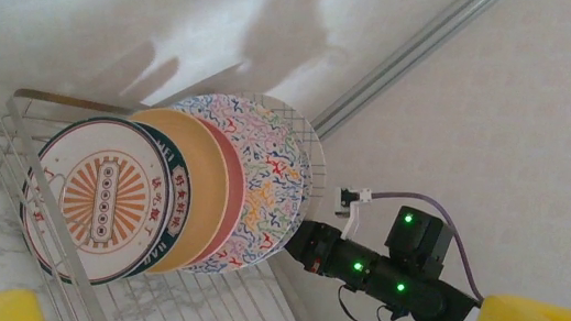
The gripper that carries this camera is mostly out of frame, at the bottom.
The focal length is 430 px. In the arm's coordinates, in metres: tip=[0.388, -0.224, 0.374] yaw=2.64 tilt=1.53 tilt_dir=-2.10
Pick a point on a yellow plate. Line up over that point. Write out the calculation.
Yellow plate: at (191, 136)
Going straight down, the gripper lands: below the image
Offset right in the image ≈ 0.044 m
Offset up in the image ≈ 0.385 m
Image right, in the arm's axes = (cos(yaw), sin(yaw)) = (cos(2.64), sin(2.64)) = (-0.877, 0.481)
Image up, in the arm's axes = (-sin(yaw), cos(yaw)) = (-0.481, -0.877)
Move = offset right × image right + offset up × image up = 0.044 × (-0.877, 0.481) + 0.385 × (-0.481, -0.877) = (-0.224, -0.316) m
Goal = tip + move = (0.388, -0.224) + (-0.224, -0.316) = (0.164, -0.540) m
Distance to move = √((-0.224)² + (-0.316)²) = 0.387 m
Lined up already (within 0.02 m)? 0.387 ≥ 0.02, so no
